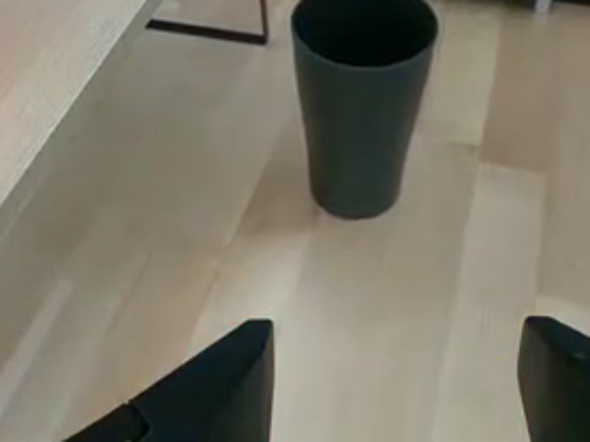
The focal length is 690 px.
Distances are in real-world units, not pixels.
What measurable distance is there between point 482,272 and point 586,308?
6.5 cm

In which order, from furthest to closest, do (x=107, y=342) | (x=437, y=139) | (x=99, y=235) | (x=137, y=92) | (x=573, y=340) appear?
(x=137, y=92) → (x=437, y=139) → (x=99, y=235) → (x=107, y=342) → (x=573, y=340)

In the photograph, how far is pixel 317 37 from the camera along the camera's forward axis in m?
0.393

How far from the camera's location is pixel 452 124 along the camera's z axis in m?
0.507

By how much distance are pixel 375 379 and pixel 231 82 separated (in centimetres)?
27.1

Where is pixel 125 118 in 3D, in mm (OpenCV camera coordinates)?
(-126, -76, 524)

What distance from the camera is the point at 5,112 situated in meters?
0.307

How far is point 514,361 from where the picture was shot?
386mm

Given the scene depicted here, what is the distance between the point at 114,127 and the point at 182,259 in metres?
0.136

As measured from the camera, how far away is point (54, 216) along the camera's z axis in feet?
1.523

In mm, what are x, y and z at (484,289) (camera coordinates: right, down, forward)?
(116, 42, 417)

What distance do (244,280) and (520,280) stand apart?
0.557 ft

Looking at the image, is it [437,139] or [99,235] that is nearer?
[99,235]

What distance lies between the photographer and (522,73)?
542 mm

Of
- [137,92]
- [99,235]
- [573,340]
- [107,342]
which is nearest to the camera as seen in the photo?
[573,340]

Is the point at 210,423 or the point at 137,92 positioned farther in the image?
the point at 137,92

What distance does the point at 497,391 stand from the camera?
376mm

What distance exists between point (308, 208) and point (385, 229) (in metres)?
0.054

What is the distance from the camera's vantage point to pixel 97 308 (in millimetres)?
418

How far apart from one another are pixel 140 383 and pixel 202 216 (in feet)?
0.397

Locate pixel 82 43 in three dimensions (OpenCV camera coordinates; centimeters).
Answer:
(-10.1, -8.4, 33.6)

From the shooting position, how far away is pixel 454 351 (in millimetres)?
392

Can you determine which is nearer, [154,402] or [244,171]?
[154,402]
